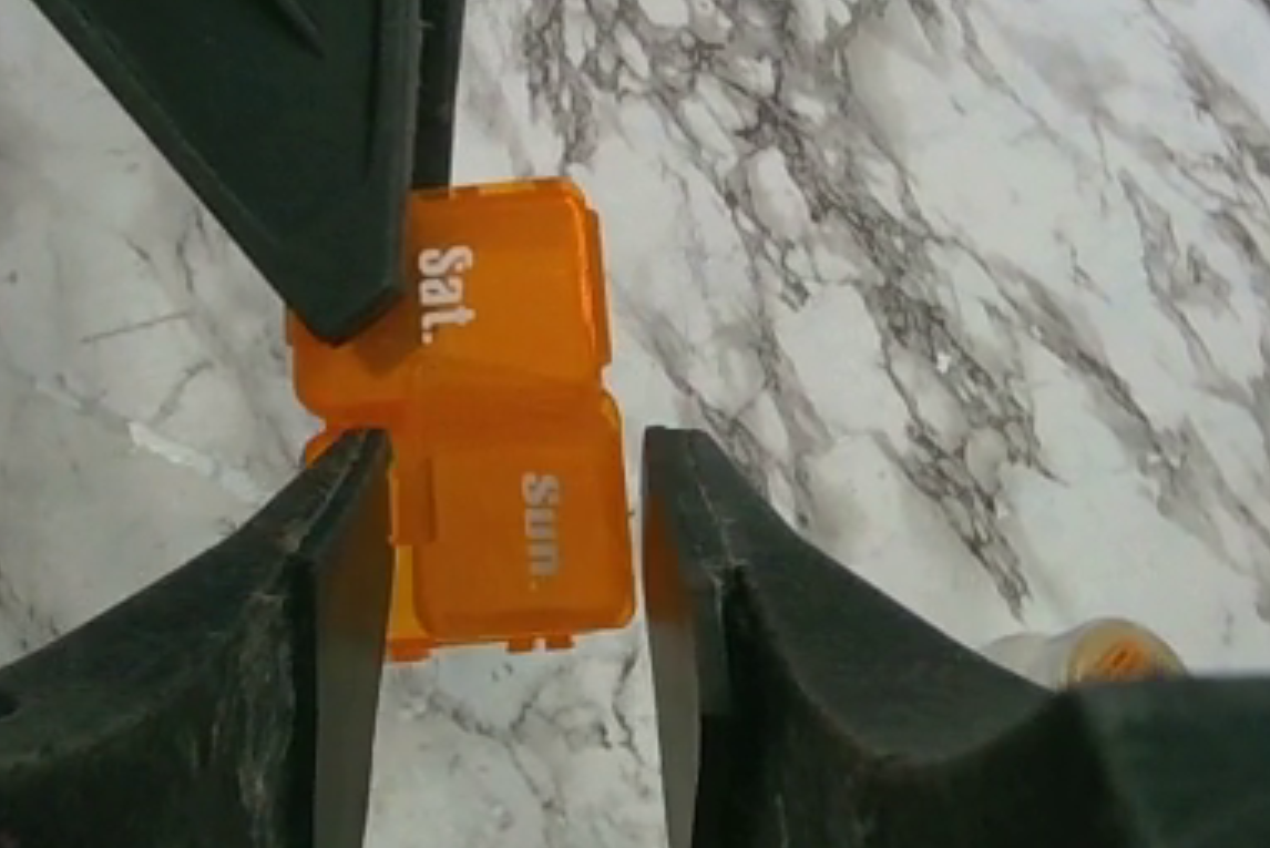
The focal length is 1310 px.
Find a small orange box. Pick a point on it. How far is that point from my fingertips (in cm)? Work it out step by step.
Where the fingertips would meet: at (518, 450), depth ≈ 14.9 cm
Small orange box: at (480, 367), depth ≈ 16.2 cm
Ahead = object depth - fingertip depth = 16.2 - 14.9 = 1.3 cm
Right of the fingertips ≈ -0.5 cm
Down from the fingertips ≈ -0.9 cm
Total distance = √(ahead² + right² + down²) = √(1.3² + (-0.5)² + (-0.9)²) = 1.7 cm
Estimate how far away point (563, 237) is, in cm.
16.7
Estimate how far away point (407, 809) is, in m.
0.321
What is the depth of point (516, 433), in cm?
16.1
